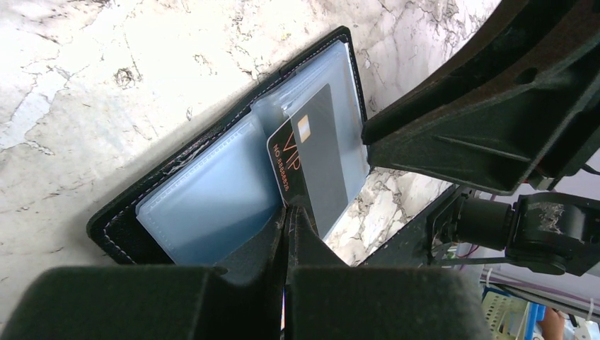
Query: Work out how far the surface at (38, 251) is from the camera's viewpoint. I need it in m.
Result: approx. 0.090 m
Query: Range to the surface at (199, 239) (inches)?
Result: approx. 4.5 in
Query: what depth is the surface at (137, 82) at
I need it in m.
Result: approx. 0.104 m
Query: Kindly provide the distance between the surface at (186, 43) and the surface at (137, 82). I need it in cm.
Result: approx. 2.4 cm
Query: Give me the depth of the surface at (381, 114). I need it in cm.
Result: approx. 18.6 cm
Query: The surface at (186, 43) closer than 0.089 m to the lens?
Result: no
